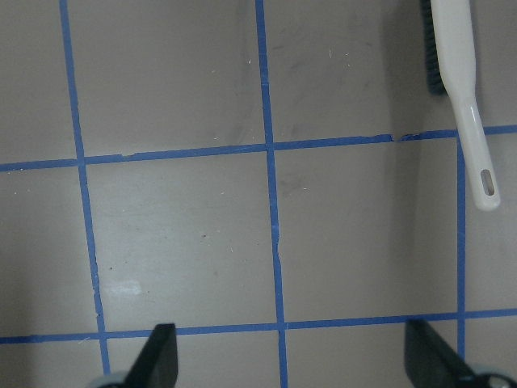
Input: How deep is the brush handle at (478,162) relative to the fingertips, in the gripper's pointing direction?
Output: 24cm
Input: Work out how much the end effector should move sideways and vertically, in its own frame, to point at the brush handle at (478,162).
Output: Right: 21cm, up: 7cm
